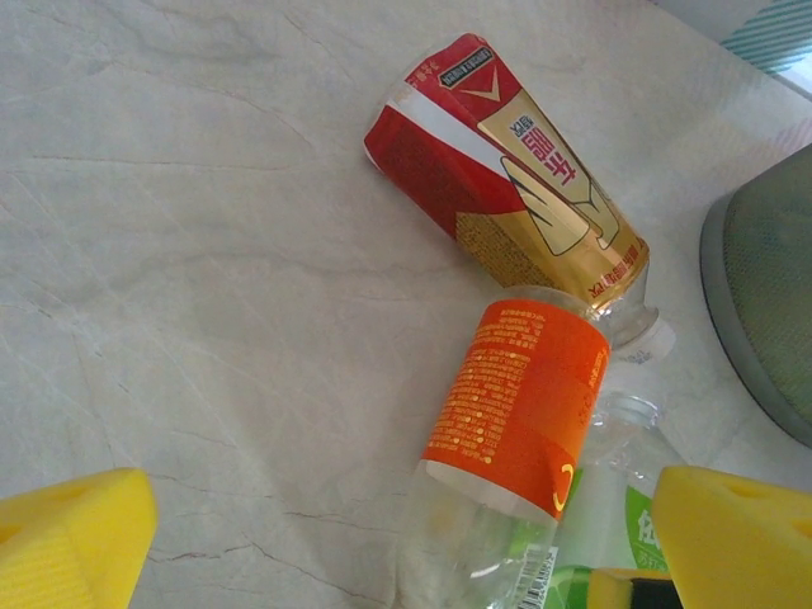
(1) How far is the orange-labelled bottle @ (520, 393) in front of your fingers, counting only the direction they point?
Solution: 9 cm
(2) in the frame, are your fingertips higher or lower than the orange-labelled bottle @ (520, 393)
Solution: lower
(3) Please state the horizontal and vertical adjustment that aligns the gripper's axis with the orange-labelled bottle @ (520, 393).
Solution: 5 cm right; 4 cm down
